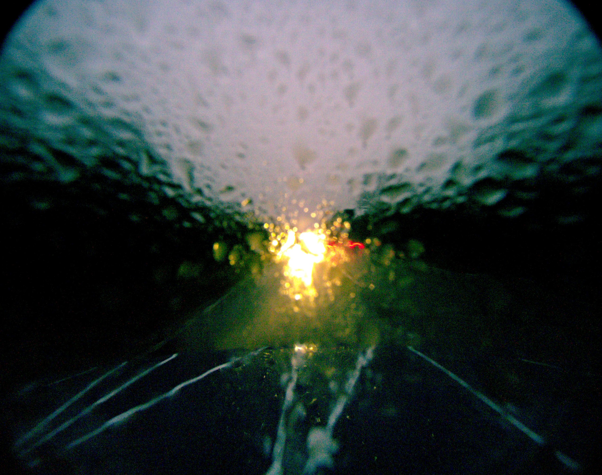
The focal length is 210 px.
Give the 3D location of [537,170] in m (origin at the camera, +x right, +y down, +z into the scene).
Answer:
(12.44, -3.68, 11.16)

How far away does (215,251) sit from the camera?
1655 centimetres

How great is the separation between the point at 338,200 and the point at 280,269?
30.6 feet

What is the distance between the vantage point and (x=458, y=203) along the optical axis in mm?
14016

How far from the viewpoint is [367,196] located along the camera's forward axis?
115 feet

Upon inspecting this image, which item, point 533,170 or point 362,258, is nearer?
point 533,170

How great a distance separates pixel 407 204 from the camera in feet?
71.8

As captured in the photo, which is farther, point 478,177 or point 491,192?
point 478,177

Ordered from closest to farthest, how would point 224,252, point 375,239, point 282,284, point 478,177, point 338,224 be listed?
point 282,284 < point 478,177 < point 338,224 < point 224,252 < point 375,239

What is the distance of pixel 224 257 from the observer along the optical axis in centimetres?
2021

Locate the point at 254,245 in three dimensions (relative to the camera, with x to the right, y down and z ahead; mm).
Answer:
(-6794, 829, 30103)

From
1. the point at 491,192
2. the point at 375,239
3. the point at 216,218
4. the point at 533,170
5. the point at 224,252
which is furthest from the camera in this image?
the point at 375,239

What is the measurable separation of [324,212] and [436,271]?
10.2 metres

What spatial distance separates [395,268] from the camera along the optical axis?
10307 millimetres

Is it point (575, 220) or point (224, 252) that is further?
point (224, 252)

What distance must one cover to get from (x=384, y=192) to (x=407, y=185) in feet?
22.0

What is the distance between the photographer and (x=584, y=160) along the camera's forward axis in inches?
343

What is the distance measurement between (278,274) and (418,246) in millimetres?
14056

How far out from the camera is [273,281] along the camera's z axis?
26.1ft

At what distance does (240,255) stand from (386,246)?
16.0 metres

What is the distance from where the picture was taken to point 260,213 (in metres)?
29.7

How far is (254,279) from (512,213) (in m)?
12.1

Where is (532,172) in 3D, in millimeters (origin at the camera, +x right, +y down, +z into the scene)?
(12567, -3662, 11550)
